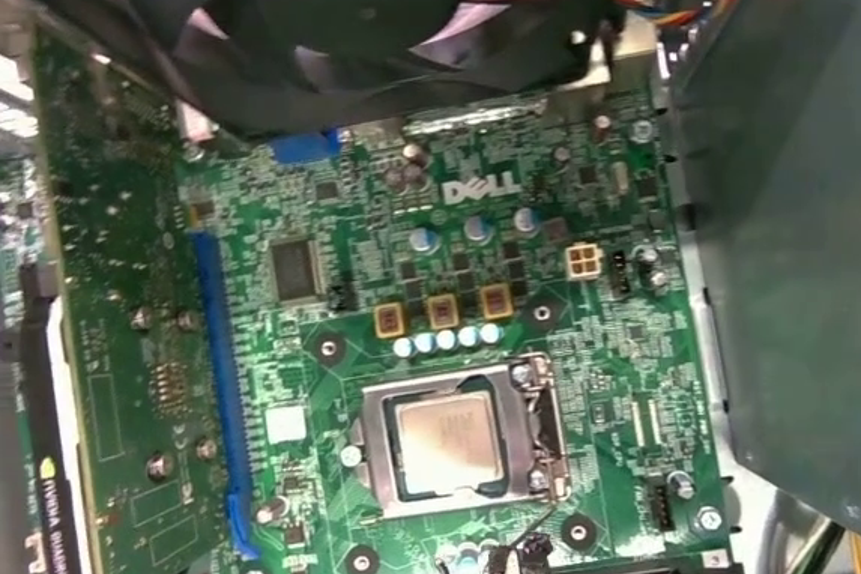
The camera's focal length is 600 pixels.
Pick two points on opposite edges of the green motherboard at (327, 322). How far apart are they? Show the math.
Real span: about 17.8 cm
Opposite edges: (73, 362), (681, 267)
Span in the image = sqrt((681 - 73)^2 + (362 - 267)^2) = 615 px
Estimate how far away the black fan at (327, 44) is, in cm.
12.3
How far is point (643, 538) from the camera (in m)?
0.199
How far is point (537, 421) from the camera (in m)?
0.201
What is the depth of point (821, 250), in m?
0.127
